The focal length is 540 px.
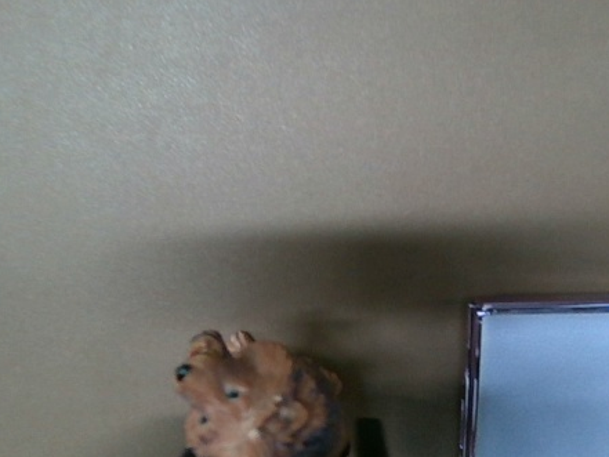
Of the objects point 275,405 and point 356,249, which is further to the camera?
point 356,249

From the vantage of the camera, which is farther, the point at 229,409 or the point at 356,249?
the point at 356,249

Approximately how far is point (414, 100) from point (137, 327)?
114 mm

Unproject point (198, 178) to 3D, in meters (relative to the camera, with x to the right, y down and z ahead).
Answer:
(-0.033, -0.015, 0.168)

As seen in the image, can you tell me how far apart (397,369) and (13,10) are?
6.37 inches

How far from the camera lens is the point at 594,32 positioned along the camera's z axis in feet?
0.536

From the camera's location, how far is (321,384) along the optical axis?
0.406ft

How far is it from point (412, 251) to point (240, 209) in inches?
2.21

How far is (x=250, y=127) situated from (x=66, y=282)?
0.076 metres

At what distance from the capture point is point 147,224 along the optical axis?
0.170 metres

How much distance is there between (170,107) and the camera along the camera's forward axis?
0.166 m

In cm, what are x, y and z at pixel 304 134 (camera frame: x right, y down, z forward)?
(0.0, -2.9, 16.7)

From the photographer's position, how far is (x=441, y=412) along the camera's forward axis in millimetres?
176

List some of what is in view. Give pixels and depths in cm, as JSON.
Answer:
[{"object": "lion statue", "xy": [267, 424], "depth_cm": 11.1}]

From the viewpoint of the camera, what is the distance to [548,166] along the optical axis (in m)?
0.168

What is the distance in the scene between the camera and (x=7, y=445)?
0.177 meters

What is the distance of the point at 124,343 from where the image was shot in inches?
6.84

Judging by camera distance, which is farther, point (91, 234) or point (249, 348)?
point (91, 234)
